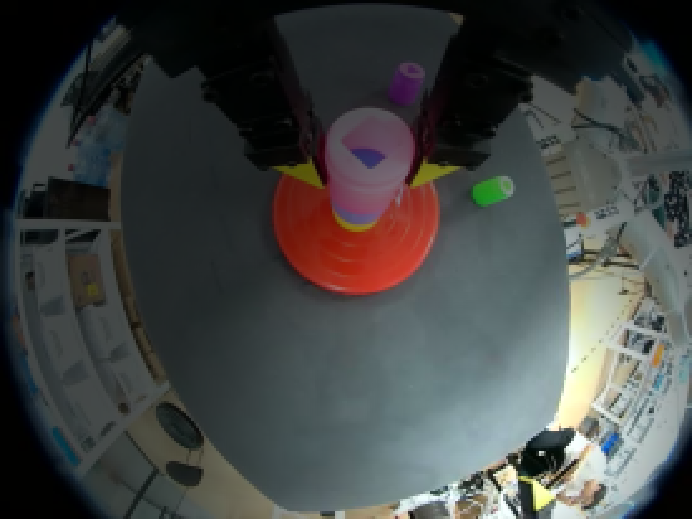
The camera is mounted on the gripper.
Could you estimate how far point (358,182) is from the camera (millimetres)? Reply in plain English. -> I'd say 90 mm.
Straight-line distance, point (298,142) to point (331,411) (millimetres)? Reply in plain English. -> approx 297 mm
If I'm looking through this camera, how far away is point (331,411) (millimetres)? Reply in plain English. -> 254 mm or so.
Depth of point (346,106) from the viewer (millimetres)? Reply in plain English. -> Roughly 224 mm from the viewpoint.
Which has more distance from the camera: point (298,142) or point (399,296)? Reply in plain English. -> Point (399,296) is farther.
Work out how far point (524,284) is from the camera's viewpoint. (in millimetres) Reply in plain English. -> Maybe 259 mm.
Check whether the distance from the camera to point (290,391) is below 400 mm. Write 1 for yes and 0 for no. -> 1
